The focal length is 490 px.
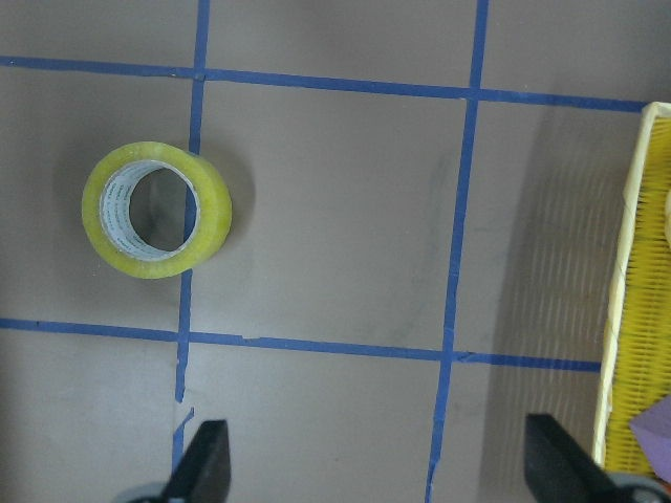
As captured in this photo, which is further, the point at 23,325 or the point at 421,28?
the point at 23,325

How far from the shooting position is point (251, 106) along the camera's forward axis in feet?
1.41

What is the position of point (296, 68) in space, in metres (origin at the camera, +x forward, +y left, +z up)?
(0.425, 0.035, 0.162)

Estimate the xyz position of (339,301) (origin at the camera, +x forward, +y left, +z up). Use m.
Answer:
(0.447, -0.002, -0.044)

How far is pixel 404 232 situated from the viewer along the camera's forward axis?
1.442ft

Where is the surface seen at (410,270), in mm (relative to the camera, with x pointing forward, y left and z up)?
(443, -67, -16)

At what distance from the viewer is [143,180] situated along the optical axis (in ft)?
1.44

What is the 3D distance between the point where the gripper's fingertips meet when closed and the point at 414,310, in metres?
0.29

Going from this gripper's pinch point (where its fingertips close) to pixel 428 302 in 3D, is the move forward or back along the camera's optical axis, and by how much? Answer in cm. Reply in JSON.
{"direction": "forward", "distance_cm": 28.6}

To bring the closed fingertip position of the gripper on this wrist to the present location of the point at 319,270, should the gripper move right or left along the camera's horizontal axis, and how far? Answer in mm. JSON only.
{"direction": "left", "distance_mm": 28}

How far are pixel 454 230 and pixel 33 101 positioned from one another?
1.291ft

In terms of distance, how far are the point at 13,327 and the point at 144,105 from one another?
24.1 cm

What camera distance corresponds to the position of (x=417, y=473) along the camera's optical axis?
1.518 feet

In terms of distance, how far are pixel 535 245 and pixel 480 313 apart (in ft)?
0.26

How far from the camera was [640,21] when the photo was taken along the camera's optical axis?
1.376 ft

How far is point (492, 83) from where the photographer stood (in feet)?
1.40

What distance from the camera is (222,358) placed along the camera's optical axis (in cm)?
45.4

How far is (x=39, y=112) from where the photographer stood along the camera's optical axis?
0.43 meters

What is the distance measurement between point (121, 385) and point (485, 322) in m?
0.35

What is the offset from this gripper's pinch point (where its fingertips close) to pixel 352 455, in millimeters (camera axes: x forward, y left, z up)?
(301, -3, -134)

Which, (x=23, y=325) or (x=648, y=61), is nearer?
(x=648, y=61)

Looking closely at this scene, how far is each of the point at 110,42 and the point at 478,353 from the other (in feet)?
1.42

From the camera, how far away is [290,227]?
0.44m

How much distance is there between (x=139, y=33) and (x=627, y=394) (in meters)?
0.54
